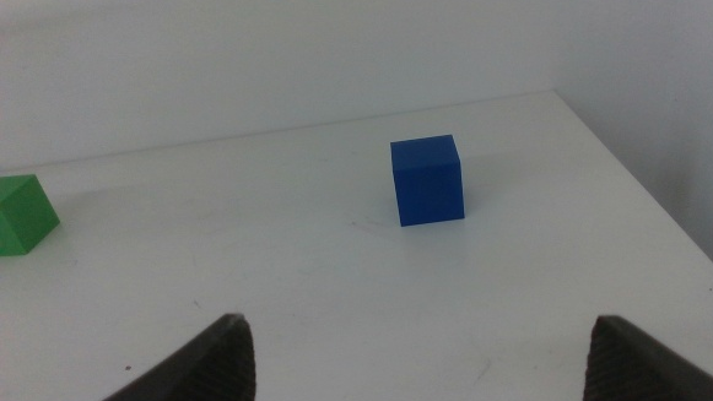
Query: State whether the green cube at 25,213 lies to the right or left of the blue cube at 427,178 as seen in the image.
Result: left
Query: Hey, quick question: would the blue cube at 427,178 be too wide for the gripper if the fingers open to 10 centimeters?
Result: No
